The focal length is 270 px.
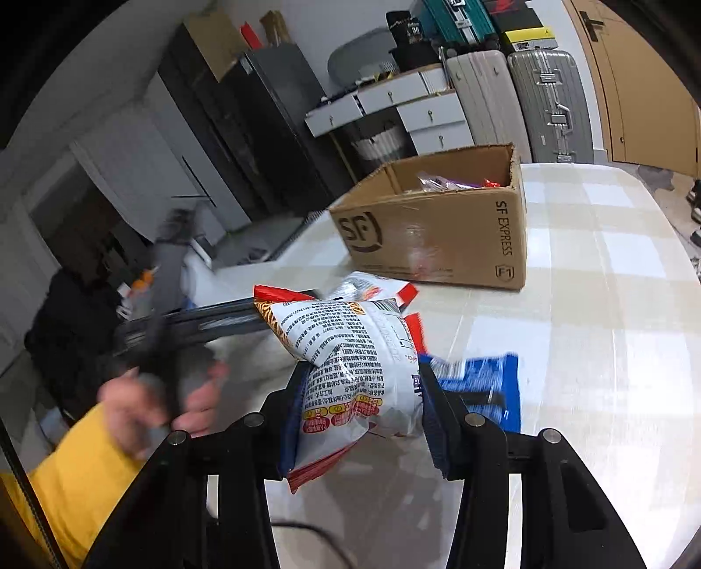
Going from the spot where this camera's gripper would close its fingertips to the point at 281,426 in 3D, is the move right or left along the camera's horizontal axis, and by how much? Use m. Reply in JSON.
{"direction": "left", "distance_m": 0.027}

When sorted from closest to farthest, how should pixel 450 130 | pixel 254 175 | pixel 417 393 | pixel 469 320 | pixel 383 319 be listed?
pixel 417 393, pixel 383 319, pixel 469 320, pixel 450 130, pixel 254 175

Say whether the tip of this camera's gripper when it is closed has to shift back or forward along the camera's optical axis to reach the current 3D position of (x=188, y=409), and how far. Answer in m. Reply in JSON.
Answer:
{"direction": "forward", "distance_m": 0.035}

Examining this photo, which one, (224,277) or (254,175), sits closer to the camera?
(224,277)

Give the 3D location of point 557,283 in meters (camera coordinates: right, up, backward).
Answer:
(0.183, 0.020, -0.205)

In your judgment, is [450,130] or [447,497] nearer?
[447,497]

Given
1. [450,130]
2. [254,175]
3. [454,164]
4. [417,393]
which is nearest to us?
[417,393]

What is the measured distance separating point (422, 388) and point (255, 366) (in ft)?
0.866

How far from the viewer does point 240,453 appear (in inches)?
2.39

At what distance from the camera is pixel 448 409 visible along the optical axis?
85 mm

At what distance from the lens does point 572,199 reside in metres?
0.272

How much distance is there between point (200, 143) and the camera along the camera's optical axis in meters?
2.239

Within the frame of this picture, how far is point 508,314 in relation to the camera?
0.701 feet

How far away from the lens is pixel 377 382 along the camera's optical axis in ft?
0.353

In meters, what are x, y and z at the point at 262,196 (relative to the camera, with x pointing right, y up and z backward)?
(-1.042, 1.127, -2.516)

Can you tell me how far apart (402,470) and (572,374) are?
0.463 ft

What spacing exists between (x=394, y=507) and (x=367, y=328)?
0.416 ft

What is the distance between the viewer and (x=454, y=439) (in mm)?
71

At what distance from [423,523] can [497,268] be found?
21.0 cm

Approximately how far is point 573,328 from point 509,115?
1.470 meters

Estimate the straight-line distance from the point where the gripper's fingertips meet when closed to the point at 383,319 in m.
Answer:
0.031

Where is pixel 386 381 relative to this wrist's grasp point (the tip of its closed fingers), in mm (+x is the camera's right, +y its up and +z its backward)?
(9, 5, 20)

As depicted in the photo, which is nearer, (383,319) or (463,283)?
(383,319)

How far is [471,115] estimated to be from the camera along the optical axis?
1.139 meters

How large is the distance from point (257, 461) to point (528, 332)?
21.0 centimetres

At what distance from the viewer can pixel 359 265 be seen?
330mm

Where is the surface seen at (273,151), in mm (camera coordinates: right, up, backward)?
(-759, 1307, -1954)
